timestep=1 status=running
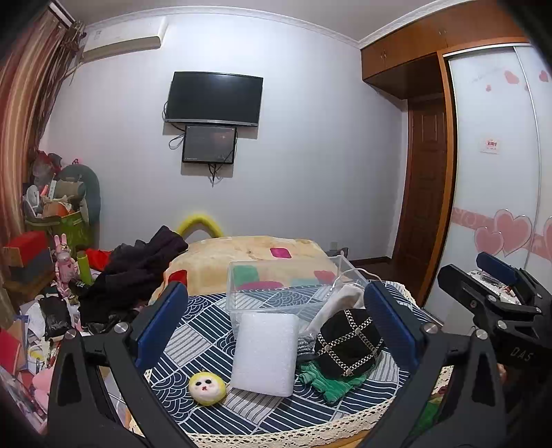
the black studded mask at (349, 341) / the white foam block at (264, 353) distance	0.1 m
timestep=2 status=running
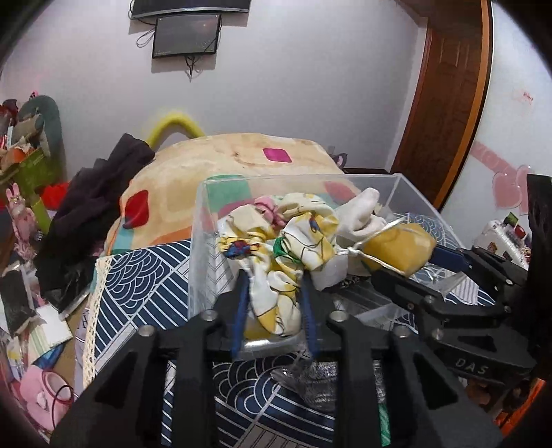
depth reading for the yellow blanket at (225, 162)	0.5 m
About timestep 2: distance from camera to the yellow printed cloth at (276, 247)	0.1 m
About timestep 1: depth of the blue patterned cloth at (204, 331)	0.3 m
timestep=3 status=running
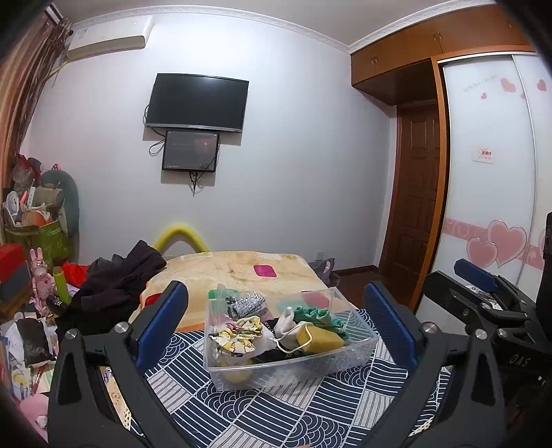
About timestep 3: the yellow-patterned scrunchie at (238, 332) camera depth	0.3 m
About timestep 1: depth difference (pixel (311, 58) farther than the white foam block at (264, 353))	1.3 m
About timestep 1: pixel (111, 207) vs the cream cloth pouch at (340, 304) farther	Pixel (111, 207)
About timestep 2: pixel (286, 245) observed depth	0.1 m
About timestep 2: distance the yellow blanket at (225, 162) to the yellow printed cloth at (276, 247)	0.5 m
